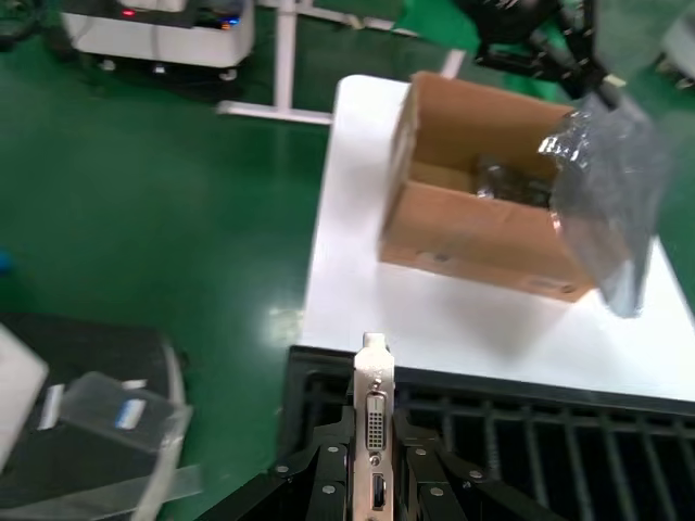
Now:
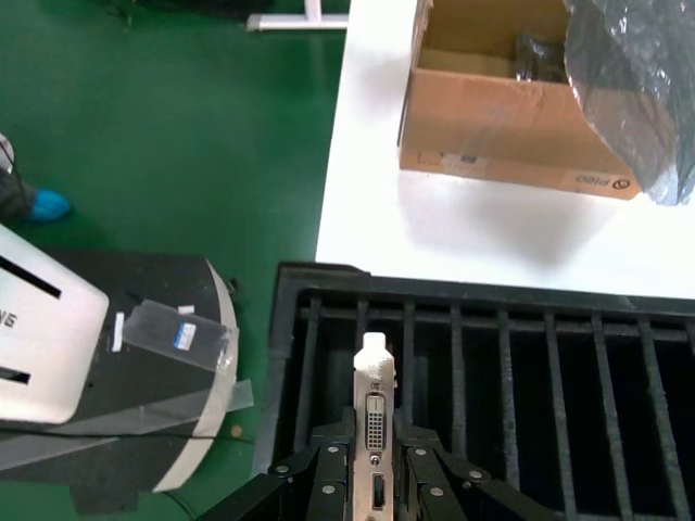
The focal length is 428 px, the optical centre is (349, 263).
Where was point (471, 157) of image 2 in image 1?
[444, 257]
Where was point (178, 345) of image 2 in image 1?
[121, 424]
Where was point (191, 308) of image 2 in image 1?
[139, 383]
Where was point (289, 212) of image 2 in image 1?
[245, 288]
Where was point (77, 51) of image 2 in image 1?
[40, 110]
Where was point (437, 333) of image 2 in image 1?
[425, 420]
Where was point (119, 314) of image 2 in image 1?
[57, 386]
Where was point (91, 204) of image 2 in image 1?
[31, 264]
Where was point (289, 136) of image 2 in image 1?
[250, 214]
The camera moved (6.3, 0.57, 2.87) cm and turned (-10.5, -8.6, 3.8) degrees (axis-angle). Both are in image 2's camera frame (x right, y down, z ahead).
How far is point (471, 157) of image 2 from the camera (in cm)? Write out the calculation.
Match in image 1: (444, 257)
Lens distortion: small
With the camera's turn undone = (444, 257) rotated by (10.5, 8.6, -3.8) degrees = (514, 166)
Shift in x = 514 − 471 = 43 px
Pixels from centre = 514 − 349 = 165 px
Depth = (focal length × move right − pixels from centre × move ahead) ÷ shift = (428 × 6.3 − 165 × 2.87) ÷ 43 = (2696.4 − 473.55) ÷ 43 = 2222.85 ÷ 43 = 51.7 cm
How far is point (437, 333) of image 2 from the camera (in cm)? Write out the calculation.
Match in image 1: (425, 420)
Lens distortion: small
With the camera's turn undone = (425, 420) rotated by (10.5, 8.6, -3.8) degrees = (496, 333)
Shift in x = 496 − 437 = 59 px
Pixels from centre = 496 − 349 = 147 px
Depth = (focal length × move right − pixels from centre × move ahead) ÷ shift = (428 × 6.3 − 147 × 2.87) ÷ 59 = (2696.4 − 421.89) ÷ 59 = 2274.51 ÷ 59 = 38.6 cm
